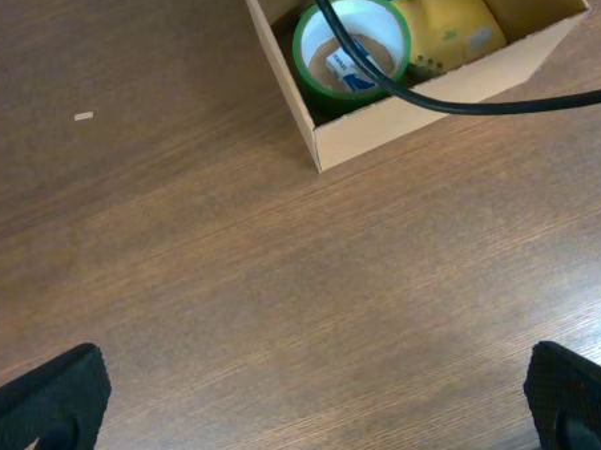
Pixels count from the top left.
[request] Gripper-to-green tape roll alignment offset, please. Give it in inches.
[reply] Right by 1.5 in, then up by 2.4 in
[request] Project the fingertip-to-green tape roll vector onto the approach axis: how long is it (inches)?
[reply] 12.0 in
